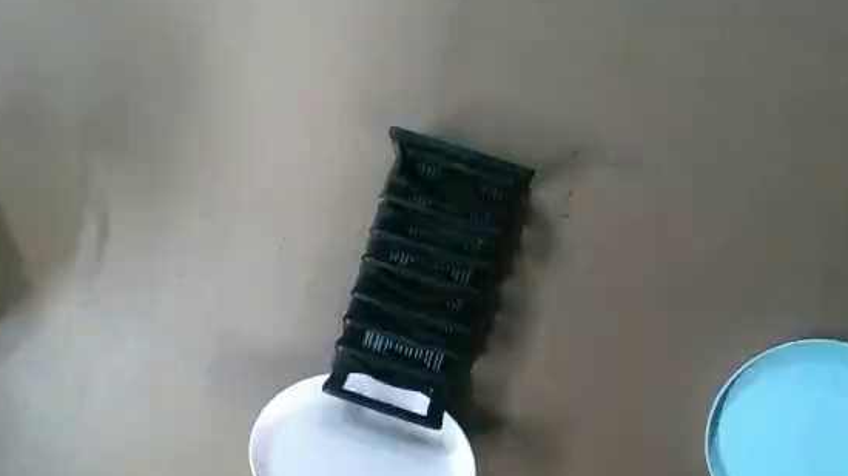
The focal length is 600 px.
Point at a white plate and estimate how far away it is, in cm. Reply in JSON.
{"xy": [363, 467], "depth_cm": 49.8}
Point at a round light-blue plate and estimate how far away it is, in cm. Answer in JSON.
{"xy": [810, 435], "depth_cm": 54.9}
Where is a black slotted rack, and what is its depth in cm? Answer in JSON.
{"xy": [437, 250], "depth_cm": 51.4}
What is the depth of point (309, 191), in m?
0.55
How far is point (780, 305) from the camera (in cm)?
53.9
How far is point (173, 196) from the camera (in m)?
0.56
